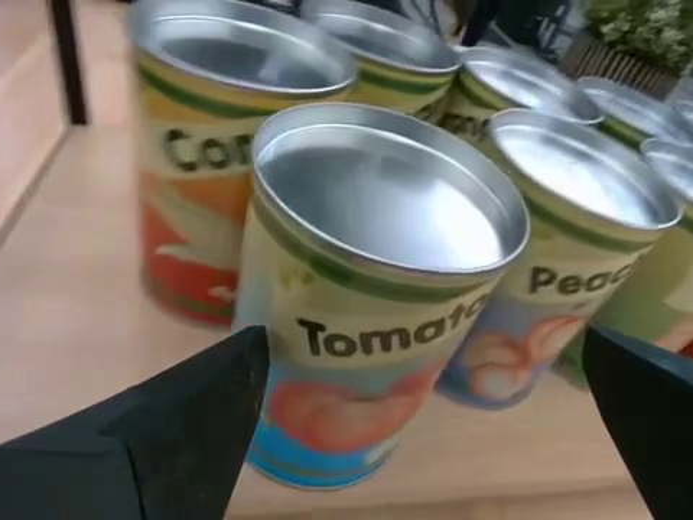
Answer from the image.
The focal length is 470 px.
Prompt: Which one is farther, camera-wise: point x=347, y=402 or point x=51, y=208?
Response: Point x=51, y=208, by depth.

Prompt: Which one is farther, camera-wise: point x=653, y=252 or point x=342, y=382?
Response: Point x=653, y=252, by depth.

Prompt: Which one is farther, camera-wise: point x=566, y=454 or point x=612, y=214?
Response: Point x=566, y=454, by depth.

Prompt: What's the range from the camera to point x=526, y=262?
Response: 14.2 cm from the camera.

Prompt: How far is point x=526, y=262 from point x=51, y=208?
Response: Approximately 20.0 cm.

